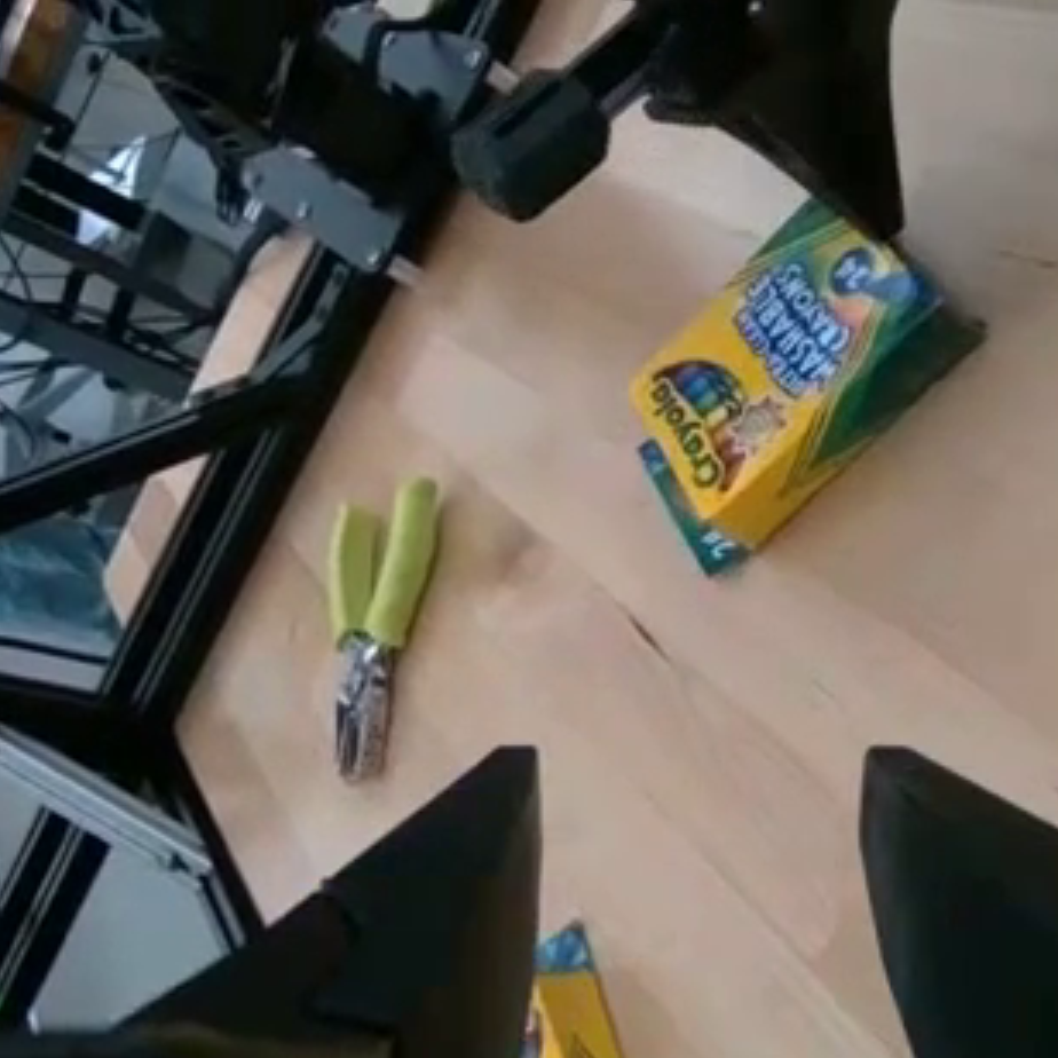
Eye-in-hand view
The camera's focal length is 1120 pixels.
how long the yellow-and-green cardboard crayon box located at column 808, row 355 is? -> 10.7 cm.
